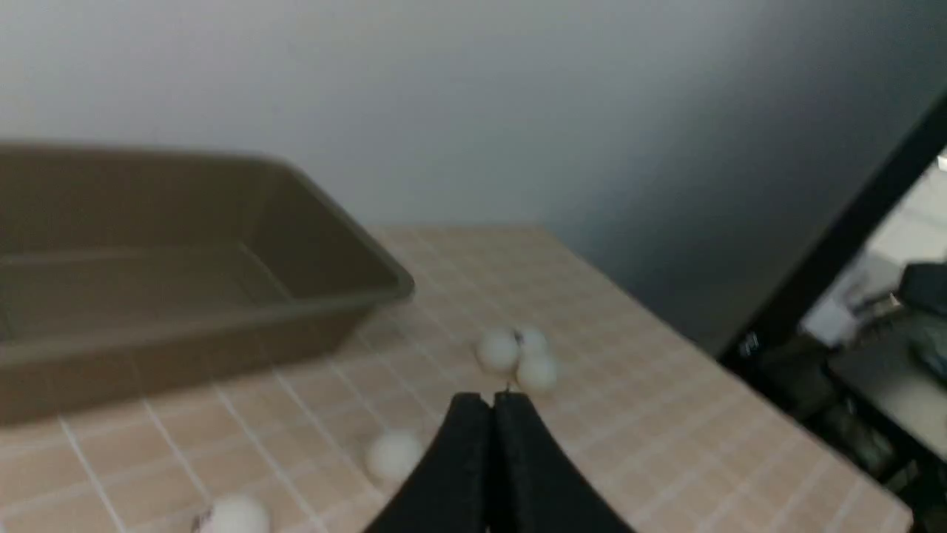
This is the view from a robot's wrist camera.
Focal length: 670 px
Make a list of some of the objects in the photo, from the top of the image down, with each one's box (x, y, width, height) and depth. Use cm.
brown bin: [0, 146, 413, 221], 53.4 cm
white ball: [516, 326, 33, 28], 64.9 cm
white ball: [476, 329, 44, 45], 61.4 cm
white ball: [516, 352, 42, 43], 60.6 cm
white ball: [365, 431, 58, 52], 46.7 cm

